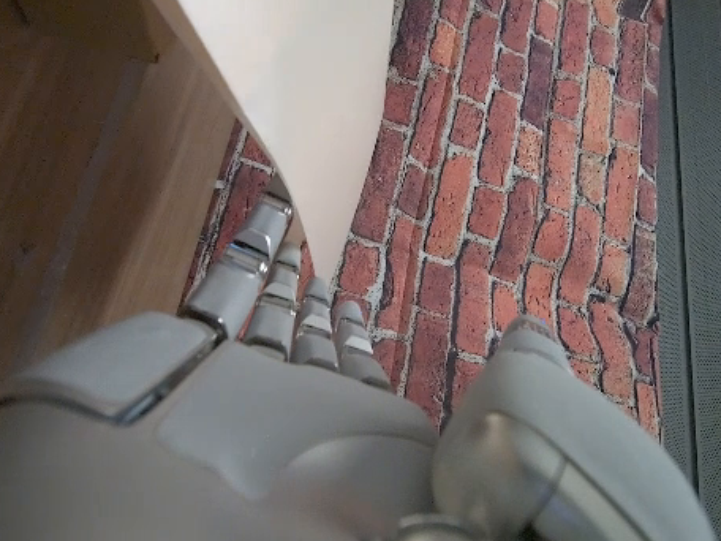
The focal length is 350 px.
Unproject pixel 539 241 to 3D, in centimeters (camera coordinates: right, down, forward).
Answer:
(32.8, -4.9, 65.4)

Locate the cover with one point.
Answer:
[301,97]

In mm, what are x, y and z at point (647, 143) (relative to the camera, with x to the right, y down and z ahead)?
(588, -240, 744)

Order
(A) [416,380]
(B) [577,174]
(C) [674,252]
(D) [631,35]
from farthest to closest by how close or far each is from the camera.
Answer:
(C) [674,252]
(D) [631,35]
(B) [577,174]
(A) [416,380]

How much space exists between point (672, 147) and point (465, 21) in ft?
4.430

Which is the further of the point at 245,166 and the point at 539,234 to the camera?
the point at 539,234

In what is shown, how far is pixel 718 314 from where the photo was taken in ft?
3.978

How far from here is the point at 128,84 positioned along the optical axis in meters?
0.290

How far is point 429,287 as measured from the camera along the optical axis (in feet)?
1.947

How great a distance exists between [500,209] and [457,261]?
0.124 metres

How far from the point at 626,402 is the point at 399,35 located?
0.719m

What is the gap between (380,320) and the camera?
1.828ft

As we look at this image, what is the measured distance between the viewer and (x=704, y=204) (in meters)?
1.334

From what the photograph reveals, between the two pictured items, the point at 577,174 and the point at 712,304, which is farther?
the point at 712,304

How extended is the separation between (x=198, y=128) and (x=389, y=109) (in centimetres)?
33.4

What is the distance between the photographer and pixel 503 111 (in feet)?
2.249

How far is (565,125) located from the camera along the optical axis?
711 mm

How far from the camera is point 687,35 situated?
1.551 m
